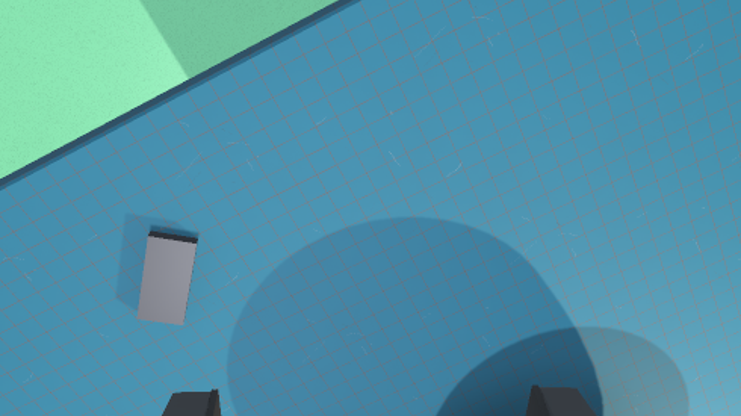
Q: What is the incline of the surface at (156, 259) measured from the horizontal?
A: 0 deg.
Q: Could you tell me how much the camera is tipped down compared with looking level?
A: 64 deg.
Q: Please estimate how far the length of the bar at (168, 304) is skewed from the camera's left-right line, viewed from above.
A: 76 deg.
